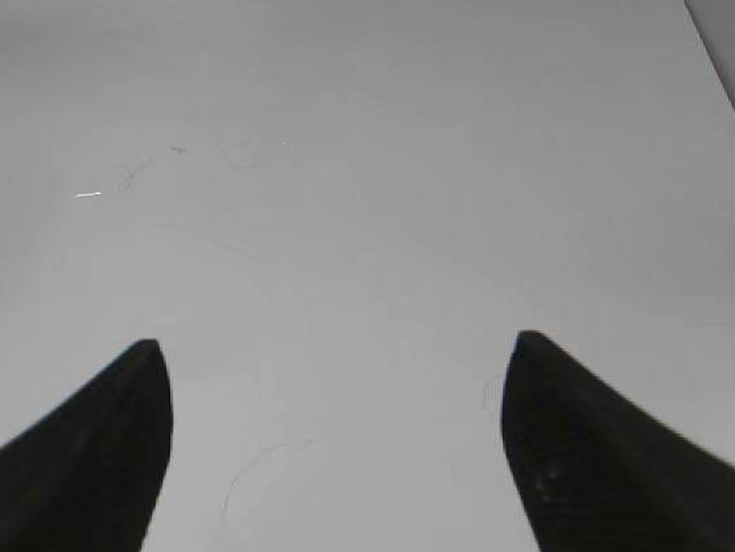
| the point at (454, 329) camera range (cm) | 36 |
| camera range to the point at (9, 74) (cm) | 47 |
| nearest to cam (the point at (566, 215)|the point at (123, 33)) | point at (566, 215) |
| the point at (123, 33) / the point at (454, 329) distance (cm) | 36 |
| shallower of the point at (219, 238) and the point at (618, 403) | point at (618, 403) |
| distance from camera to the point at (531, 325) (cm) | 37 |
